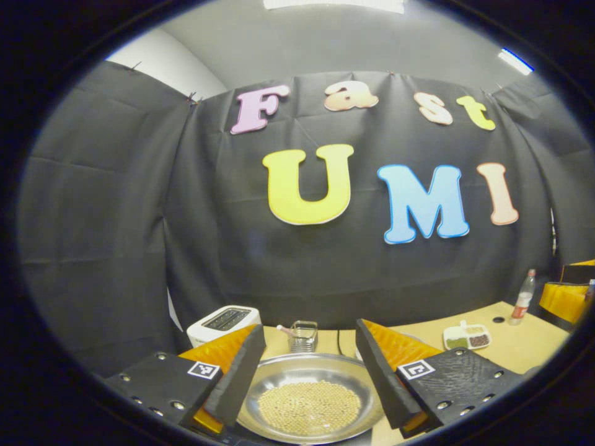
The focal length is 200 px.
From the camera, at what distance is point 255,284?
2.471 feet

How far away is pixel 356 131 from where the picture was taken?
73.5cm

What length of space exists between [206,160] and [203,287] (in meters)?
0.690

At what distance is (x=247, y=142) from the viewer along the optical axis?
83.4 cm

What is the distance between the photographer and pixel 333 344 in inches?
21.71

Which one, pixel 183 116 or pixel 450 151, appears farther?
pixel 183 116

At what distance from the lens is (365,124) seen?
73.1cm

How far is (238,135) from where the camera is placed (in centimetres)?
85.2

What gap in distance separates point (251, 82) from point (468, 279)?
3.150 m

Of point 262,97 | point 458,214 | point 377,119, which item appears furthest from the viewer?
point 262,97

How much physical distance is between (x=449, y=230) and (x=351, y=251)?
0.407 m

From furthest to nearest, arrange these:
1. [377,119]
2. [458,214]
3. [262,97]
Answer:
1. [262,97]
2. [377,119]
3. [458,214]

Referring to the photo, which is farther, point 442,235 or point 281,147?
point 281,147

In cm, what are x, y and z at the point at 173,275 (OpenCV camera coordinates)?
(-60.1, 28.3, 79.0)

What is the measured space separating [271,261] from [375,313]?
46.7 centimetres

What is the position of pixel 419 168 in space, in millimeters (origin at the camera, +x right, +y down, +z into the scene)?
(486, -254, 657)

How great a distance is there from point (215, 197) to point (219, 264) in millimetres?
330

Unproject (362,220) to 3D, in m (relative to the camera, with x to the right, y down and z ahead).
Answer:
(0.234, -0.012, 0.691)

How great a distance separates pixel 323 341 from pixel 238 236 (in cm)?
56.1

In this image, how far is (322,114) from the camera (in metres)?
0.785

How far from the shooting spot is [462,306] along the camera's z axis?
0.534m

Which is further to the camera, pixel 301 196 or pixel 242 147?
pixel 242 147

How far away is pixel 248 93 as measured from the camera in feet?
2.980
